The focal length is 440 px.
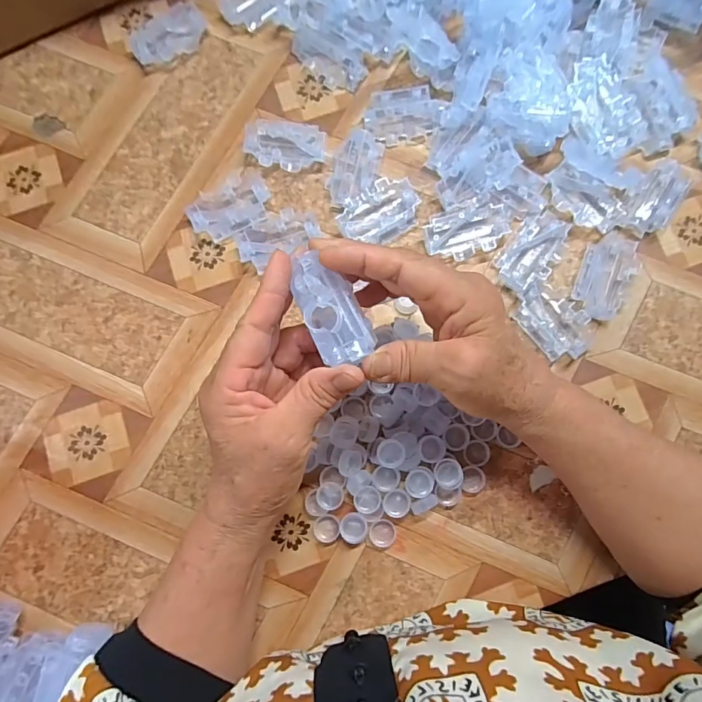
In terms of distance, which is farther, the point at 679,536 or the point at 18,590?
the point at 18,590

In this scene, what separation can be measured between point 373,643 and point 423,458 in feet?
0.417

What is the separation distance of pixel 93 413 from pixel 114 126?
0.253m

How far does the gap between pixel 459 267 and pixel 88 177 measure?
32.8 cm

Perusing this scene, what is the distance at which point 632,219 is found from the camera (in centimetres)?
36.2

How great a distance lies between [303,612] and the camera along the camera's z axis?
1.050ft

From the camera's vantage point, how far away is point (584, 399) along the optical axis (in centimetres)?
26.4

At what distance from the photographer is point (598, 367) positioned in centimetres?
34.3

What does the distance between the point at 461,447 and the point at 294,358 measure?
145mm

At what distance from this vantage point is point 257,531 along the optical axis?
266 millimetres

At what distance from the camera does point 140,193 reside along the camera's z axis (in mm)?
416

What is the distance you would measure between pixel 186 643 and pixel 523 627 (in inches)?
7.70

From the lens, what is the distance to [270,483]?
0.251 m

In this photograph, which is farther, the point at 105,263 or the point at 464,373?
the point at 105,263

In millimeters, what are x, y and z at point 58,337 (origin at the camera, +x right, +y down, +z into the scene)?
(-235, -8, 390)

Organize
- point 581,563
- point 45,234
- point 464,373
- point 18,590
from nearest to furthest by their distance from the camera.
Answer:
point 464,373, point 581,563, point 18,590, point 45,234

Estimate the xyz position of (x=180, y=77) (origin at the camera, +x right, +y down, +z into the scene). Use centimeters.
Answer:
(-14.8, -24.0, 44.0)

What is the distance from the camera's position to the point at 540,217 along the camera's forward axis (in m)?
0.366

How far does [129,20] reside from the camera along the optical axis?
17.92 inches

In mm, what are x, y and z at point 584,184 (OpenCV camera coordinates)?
(199, -138, 374)

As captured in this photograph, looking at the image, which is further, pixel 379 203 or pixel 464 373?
pixel 379 203

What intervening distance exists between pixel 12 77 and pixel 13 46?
28 mm

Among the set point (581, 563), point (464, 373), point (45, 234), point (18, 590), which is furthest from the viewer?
point (45, 234)
